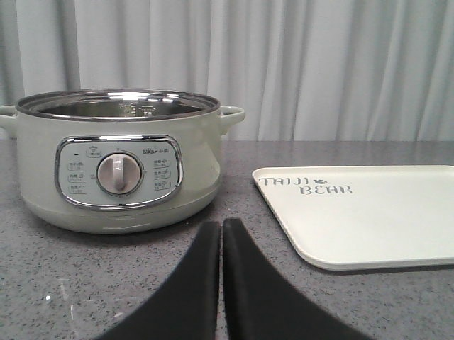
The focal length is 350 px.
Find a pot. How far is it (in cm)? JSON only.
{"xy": [121, 166], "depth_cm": 32.6}
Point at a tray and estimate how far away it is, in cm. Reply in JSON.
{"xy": [369, 213], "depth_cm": 44.8}
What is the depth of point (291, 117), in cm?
82.3
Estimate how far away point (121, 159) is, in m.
0.33
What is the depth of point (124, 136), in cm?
33.2
